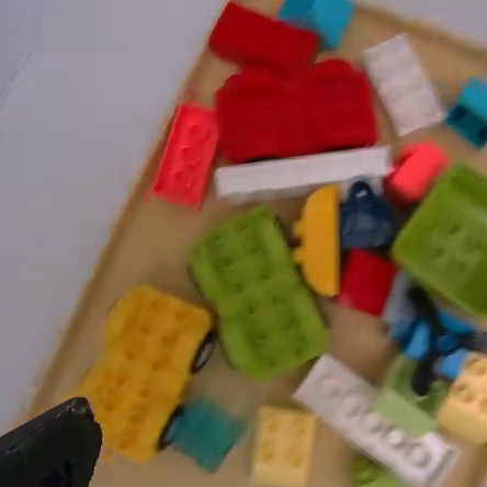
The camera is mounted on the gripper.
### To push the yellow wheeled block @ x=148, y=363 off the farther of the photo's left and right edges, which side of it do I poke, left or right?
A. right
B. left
B.

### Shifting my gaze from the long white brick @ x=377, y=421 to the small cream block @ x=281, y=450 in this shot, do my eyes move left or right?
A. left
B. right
A.

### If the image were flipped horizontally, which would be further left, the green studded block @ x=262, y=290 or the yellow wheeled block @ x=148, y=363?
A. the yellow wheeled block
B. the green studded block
B.

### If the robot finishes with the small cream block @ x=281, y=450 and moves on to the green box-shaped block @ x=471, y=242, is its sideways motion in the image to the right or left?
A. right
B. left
A.

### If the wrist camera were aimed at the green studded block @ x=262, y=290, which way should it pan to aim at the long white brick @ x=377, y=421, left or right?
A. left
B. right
B.

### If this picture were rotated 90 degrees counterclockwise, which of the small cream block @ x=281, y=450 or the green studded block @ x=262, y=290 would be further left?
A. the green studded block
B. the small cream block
A.

